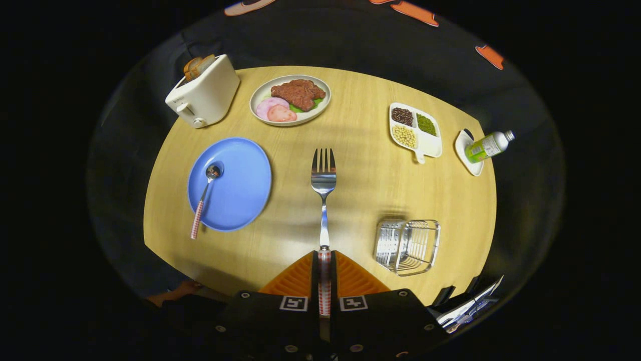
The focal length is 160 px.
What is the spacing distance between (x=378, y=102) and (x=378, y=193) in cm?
29.1

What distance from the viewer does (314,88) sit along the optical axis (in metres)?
0.34

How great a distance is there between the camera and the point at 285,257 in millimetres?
283

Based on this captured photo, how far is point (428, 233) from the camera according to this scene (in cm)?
30.0

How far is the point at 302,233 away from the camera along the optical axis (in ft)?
0.97

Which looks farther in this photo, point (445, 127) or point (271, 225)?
point (445, 127)

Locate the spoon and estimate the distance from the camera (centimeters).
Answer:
[199, 214], 25.0 centimeters

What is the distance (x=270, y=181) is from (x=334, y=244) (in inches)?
7.04

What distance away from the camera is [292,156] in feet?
1.08

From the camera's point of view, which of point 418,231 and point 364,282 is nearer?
point 364,282

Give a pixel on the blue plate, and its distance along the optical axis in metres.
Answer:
[236,195], 0.297 metres

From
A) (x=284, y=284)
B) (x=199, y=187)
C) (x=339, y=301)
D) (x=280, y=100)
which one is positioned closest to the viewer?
(x=339, y=301)

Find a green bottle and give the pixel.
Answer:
[488, 145]

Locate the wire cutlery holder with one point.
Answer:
[407,245]

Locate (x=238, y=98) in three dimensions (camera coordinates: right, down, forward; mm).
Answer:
(-256, -300, 367)

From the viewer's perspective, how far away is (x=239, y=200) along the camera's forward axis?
29.5cm

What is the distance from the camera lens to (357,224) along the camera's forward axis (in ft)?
0.99

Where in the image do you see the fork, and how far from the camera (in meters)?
(323, 186), 0.174 meters

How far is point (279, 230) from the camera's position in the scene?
0.29 metres

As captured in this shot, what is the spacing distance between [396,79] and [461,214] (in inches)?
23.07

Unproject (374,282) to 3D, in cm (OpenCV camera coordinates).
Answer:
(3.2, 7.0, 8.5)

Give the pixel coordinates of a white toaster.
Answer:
[203,93]

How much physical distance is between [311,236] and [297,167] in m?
0.16
